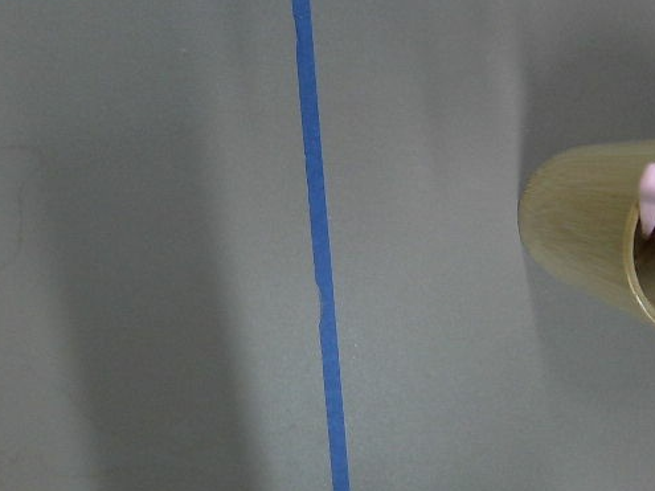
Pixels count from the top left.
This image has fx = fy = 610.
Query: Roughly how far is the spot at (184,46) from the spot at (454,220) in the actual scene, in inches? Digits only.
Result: 7.1
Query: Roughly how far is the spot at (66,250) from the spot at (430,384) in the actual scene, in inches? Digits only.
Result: 8.8
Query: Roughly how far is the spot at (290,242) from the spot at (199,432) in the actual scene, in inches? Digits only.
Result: 4.9
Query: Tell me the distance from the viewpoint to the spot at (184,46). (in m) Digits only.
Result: 0.337
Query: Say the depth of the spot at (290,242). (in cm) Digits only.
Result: 35.2
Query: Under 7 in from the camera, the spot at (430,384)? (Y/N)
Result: N
